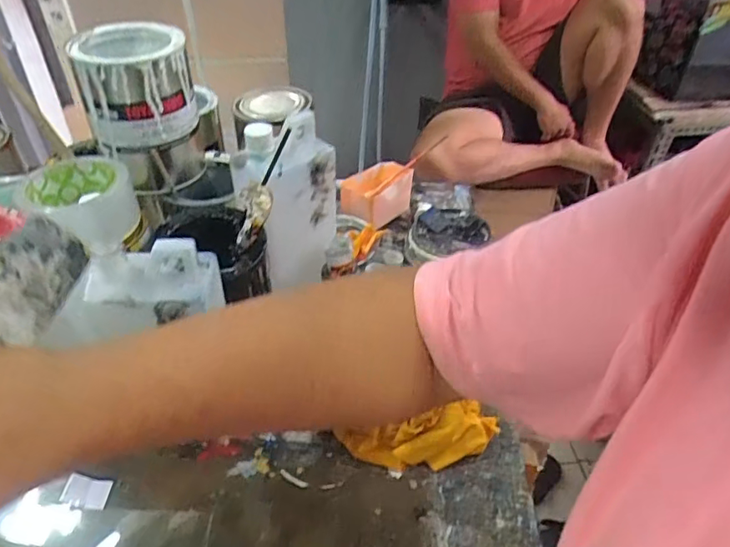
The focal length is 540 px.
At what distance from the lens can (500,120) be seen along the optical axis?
1.603 m

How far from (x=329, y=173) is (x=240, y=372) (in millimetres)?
347

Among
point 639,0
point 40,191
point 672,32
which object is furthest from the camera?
point 672,32

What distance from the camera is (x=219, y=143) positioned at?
76.2 centimetres

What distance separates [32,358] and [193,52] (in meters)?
2.052

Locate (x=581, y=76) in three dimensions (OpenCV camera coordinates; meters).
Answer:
(0.644, -0.588, 1.640)

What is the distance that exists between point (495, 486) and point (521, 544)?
0.174 ft

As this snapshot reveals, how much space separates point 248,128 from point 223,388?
32.5 cm

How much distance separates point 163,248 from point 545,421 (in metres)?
0.287

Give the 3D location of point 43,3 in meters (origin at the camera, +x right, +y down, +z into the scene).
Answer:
(-1.072, -0.900, 1.772)

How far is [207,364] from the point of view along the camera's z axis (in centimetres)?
23.8

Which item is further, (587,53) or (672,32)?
(672,32)

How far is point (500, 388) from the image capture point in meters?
0.313

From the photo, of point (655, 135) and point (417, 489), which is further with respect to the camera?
point (655, 135)

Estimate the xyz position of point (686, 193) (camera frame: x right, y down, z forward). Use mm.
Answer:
(136, -34, 235)

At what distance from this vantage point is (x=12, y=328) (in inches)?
10.00

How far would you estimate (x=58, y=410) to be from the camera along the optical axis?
19.9 centimetres

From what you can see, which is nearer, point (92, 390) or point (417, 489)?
point (92, 390)

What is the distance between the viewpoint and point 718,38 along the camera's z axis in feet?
5.937

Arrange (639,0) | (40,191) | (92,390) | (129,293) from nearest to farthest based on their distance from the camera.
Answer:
(92,390), (129,293), (40,191), (639,0)

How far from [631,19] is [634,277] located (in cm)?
168.7

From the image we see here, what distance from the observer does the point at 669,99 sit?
185.6cm

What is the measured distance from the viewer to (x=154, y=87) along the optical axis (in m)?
0.497
